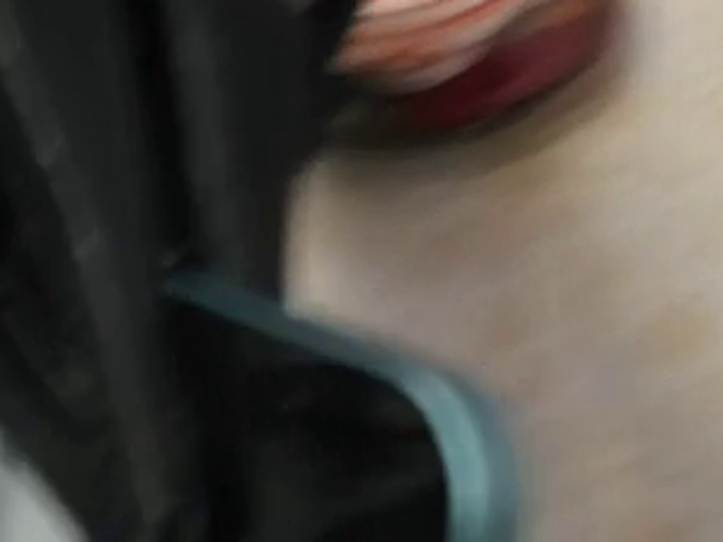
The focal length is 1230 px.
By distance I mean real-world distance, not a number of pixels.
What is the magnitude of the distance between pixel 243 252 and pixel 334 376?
0.035 metres

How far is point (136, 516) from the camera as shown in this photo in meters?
0.127

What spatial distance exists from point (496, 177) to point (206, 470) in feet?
1.012

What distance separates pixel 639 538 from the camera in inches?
12.54

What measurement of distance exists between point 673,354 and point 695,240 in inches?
1.90

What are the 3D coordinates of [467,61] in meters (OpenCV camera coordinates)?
(0.039, -0.076, 0.445)

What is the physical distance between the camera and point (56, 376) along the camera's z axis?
5.95 inches

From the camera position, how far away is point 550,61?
0.447 metres

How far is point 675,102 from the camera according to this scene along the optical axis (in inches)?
17.25

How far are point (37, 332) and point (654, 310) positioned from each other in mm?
251

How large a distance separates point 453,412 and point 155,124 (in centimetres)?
7.2

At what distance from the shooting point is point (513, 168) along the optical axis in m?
0.428

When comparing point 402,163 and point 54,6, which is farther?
point 402,163

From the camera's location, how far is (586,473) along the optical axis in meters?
0.336

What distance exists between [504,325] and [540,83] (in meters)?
0.104

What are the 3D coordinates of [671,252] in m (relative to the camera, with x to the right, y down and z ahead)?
(0.099, -0.006, 0.387)

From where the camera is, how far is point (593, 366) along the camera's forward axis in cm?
36.1

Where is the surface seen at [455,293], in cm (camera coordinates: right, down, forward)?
(3.0, 0.7, 39.2)

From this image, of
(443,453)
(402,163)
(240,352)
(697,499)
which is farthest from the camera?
(402,163)

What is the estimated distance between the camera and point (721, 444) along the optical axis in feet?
1.097

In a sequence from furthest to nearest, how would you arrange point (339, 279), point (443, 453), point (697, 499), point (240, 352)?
1. point (339, 279)
2. point (697, 499)
3. point (240, 352)
4. point (443, 453)

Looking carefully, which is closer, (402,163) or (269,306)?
(269,306)

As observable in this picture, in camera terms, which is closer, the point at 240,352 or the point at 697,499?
the point at 240,352
